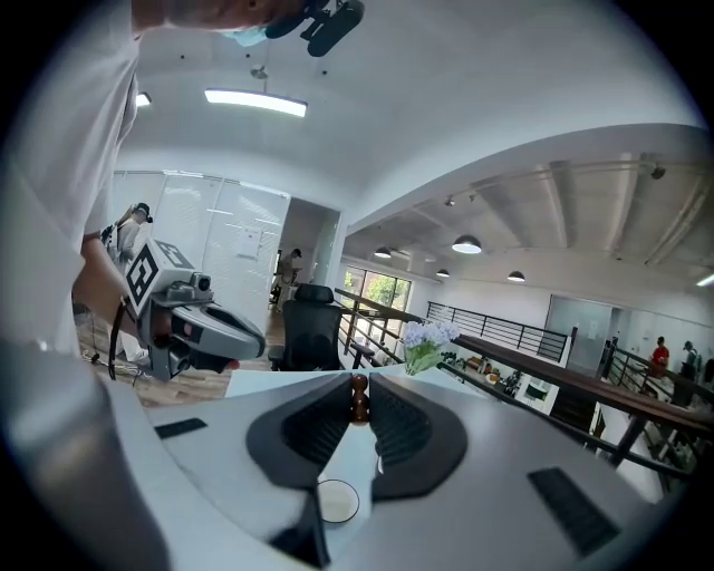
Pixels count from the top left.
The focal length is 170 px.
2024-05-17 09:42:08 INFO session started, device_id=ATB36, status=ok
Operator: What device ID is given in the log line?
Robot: ATB36
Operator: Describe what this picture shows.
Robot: A wide fisheye view from a gripper shows its black fingers around a small brown object over a white table, with a person holding another gripper device on the left and a bright indoor space with railings and a few people behind.
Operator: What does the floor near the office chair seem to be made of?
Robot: Wood or wood-look planks
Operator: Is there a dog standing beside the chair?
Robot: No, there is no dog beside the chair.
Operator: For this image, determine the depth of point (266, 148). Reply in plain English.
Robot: Point (266, 148) sits 2.06 meters from the camera.
